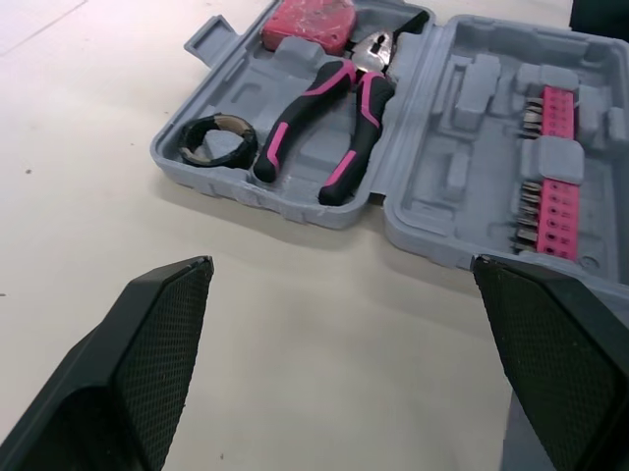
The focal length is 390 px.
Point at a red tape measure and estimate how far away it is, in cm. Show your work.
Position in the image: (310, 24)
Endpoints: (262, 27), (353, 27)
Size in pixels = 353 − 262 = 91 px
Actual size ≈ 6.5 cm
Depth = focal length × actual size ÷ size in pixels = 390 × 6.5 ÷ 91 = 27.9 cm
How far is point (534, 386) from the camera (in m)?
0.07
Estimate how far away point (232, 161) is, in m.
0.20
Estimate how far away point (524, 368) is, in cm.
7.7
